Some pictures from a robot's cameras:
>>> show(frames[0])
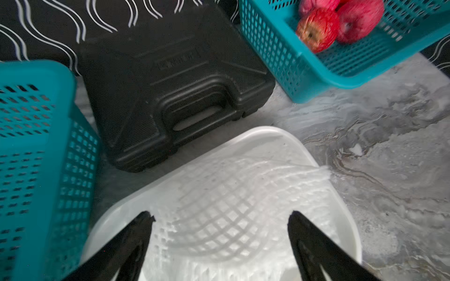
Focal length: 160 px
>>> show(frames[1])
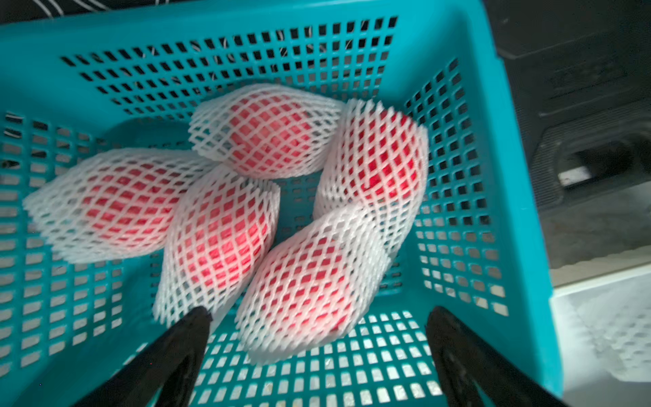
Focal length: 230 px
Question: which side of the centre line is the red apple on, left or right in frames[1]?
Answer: left

